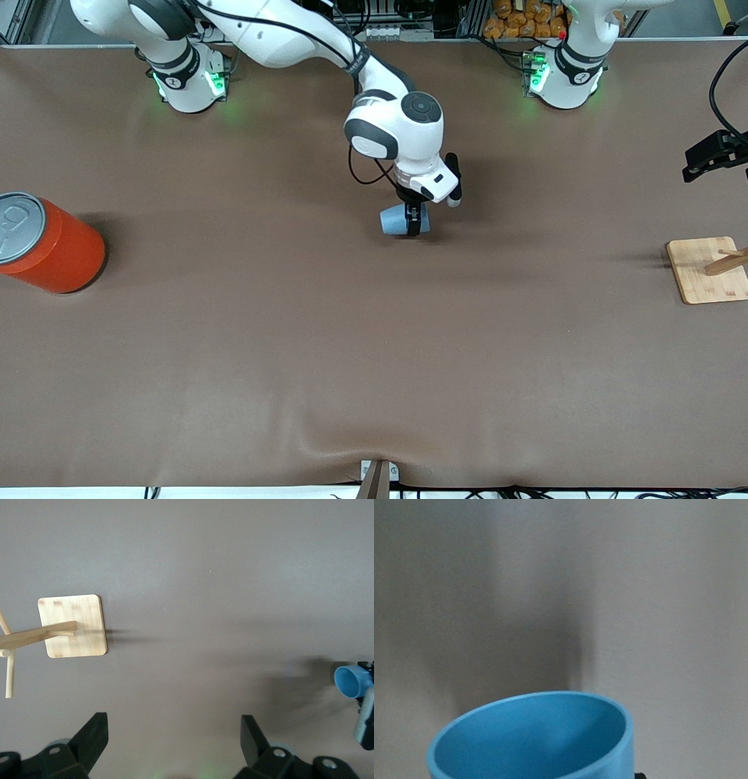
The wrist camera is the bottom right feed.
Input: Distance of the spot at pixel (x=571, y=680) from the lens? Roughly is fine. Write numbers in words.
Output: twenty-one centimetres
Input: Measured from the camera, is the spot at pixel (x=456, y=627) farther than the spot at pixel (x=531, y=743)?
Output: yes
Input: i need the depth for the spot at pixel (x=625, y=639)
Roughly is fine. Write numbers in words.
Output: twenty-one centimetres
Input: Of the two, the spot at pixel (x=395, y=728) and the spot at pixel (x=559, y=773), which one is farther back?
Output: the spot at pixel (x=395, y=728)
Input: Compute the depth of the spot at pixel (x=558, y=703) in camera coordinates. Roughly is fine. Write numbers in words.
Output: sixteen centimetres
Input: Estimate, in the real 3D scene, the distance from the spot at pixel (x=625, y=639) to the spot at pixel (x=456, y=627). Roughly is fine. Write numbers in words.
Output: ten centimetres
